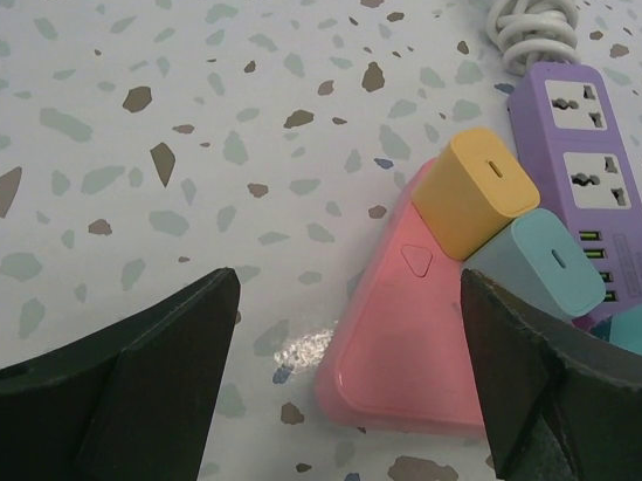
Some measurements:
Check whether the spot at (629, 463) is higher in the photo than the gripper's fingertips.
no
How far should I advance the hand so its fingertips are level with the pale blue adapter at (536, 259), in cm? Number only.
1.6
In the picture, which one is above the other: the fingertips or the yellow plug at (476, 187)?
the yellow plug at (476, 187)
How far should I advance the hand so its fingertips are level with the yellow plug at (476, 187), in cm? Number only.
4.3
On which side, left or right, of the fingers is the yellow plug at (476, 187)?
right
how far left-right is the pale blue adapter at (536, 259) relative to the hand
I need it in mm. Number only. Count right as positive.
69
